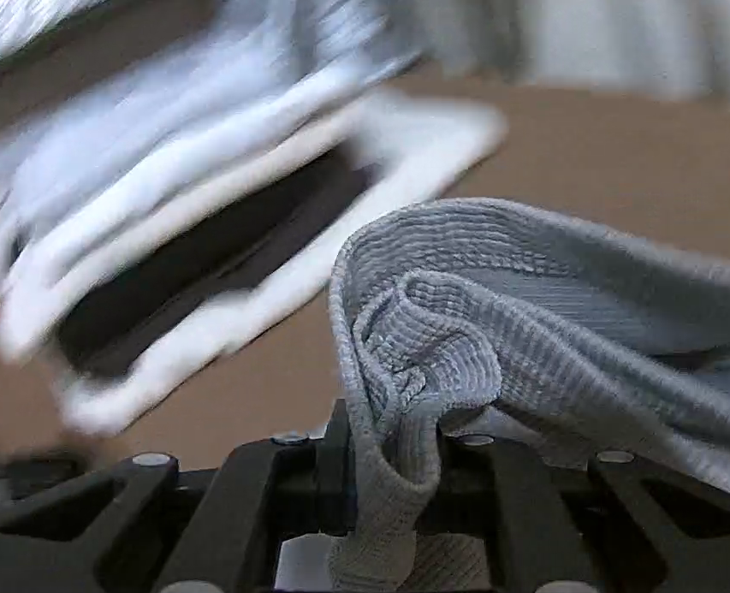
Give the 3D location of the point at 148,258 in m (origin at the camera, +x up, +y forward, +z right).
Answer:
(0.030, 0.513, -0.178)

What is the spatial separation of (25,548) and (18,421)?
0.659 m

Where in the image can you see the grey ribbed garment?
(712, 326)

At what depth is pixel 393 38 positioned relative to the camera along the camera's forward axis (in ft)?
4.157

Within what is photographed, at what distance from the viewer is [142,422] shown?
0.523 m

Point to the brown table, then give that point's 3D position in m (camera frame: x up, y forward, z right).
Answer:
[643,155], at (0.130, 0.553, 0.259)

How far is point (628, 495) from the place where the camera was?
0.079m

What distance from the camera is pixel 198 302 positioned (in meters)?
0.544

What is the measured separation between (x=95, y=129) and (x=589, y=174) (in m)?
0.451

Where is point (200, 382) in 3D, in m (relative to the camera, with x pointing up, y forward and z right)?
(-0.073, 0.535, -0.139)

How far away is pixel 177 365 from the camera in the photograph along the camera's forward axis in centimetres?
53.1

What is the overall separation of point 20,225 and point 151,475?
0.475 m

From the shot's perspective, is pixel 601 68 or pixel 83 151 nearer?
pixel 83 151

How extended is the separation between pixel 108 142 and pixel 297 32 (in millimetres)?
813

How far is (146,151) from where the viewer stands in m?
0.491

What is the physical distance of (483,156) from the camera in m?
0.631

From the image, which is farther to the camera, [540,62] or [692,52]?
[540,62]

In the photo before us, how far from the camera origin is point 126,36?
1.100 m

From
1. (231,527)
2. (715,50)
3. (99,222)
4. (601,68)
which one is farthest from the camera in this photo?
(601,68)
